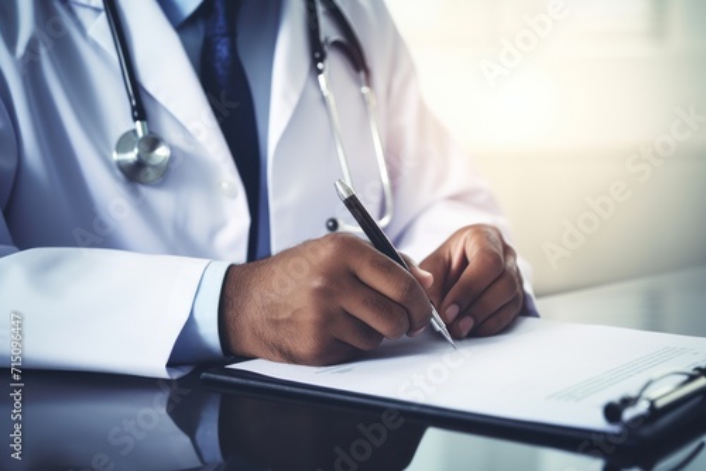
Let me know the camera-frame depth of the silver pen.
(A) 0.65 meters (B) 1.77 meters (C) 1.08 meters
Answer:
A
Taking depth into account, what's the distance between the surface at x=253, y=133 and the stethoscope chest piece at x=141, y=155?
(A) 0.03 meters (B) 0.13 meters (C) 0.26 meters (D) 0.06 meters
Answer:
B
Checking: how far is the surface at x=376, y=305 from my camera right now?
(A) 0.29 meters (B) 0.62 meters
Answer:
B
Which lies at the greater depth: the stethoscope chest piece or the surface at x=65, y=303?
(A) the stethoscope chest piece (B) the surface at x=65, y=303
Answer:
A
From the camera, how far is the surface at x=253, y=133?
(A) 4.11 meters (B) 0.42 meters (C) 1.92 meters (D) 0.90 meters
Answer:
D
